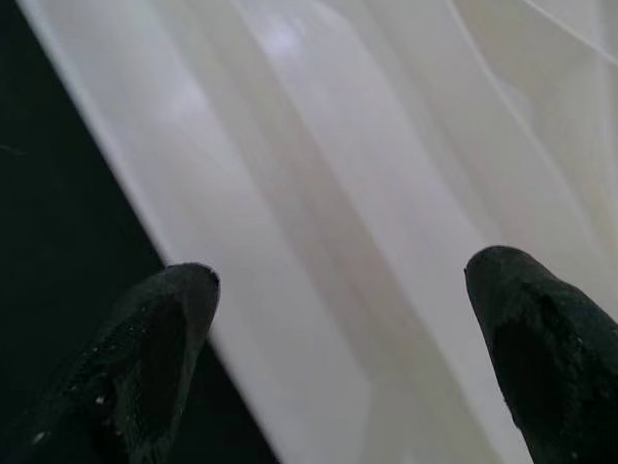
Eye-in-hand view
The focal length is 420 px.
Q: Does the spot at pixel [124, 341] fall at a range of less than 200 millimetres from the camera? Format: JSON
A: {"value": true}
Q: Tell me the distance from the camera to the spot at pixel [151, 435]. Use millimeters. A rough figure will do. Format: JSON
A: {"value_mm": 68}
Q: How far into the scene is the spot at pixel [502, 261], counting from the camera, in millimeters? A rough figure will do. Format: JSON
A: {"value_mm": 88}
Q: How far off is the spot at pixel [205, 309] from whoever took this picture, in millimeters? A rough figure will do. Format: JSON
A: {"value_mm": 94}
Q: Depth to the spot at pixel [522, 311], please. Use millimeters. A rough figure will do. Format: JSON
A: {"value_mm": 75}
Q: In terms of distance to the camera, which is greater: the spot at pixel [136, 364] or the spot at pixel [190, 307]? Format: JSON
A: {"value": "spot at pixel [190, 307]"}
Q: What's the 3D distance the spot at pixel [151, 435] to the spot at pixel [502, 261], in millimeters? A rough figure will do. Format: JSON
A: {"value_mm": 75}
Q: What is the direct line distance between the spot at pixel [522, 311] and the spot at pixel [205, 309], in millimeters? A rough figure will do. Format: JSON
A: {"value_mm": 65}
